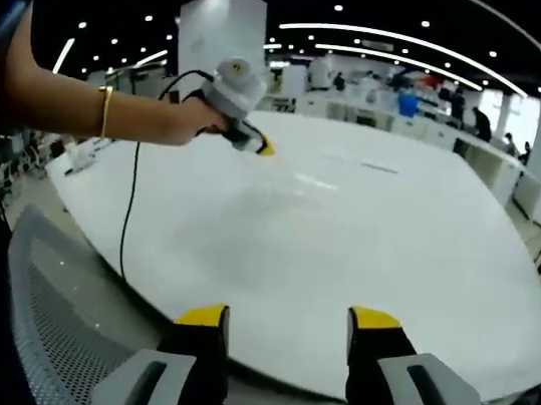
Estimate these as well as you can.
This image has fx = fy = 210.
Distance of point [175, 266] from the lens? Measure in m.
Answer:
Around 0.270 metres.
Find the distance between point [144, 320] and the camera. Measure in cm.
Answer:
Around 19.9 centimetres.
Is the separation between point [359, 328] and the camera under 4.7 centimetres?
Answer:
No.
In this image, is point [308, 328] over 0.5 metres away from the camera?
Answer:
No.
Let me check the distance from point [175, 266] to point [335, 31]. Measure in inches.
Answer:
Around 232.3 inches.
